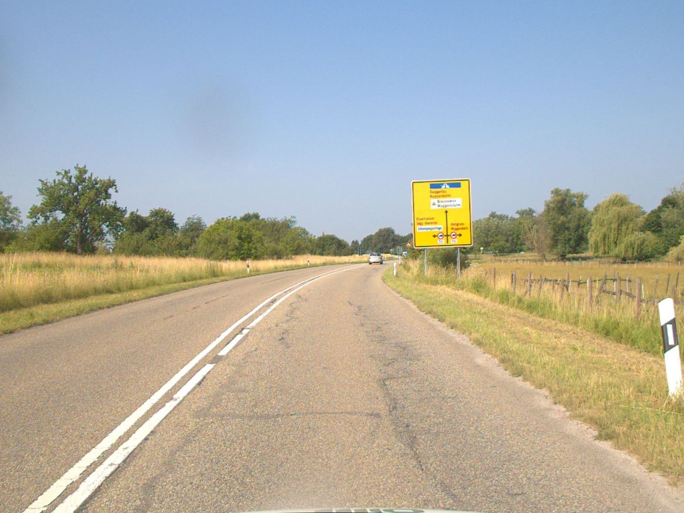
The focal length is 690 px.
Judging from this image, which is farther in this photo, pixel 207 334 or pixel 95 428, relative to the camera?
pixel 207 334

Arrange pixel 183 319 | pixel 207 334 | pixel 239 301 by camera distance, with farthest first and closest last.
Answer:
pixel 239 301, pixel 183 319, pixel 207 334

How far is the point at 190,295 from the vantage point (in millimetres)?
24921

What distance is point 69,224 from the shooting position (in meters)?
66.8

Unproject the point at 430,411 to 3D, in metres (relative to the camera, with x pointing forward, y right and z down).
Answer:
(6.66, 0.85, 1.42)

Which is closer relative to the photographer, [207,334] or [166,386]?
[166,386]

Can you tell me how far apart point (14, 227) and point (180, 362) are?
224 ft

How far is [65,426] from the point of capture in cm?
590

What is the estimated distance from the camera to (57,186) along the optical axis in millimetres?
66492

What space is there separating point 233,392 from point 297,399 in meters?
0.81

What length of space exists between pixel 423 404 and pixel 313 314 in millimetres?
9898

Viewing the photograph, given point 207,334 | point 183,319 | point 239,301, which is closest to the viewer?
point 207,334

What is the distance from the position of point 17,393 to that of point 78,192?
214ft

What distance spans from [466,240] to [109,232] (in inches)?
1707

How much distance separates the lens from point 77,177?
6708 centimetres

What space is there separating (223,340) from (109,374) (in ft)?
11.1

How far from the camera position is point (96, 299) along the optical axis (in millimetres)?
21713

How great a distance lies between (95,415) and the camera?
6459 mm

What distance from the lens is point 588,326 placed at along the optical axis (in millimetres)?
17779

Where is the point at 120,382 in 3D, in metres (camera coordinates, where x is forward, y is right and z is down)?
(8.12, -2.61, 1.41)

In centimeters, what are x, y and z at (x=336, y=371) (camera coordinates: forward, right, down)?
(883, -7, 140)

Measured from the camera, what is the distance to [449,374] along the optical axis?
866 centimetres

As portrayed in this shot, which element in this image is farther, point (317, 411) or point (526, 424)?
point (317, 411)
